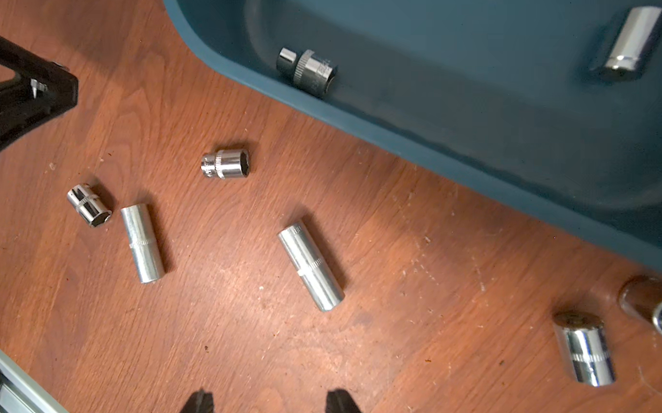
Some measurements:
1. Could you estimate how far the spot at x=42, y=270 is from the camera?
roughly 8.4 in
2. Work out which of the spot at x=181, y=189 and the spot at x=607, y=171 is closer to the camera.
the spot at x=607, y=171
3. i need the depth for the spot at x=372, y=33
roughly 6.7 in
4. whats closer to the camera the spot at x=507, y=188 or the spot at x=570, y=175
the spot at x=507, y=188
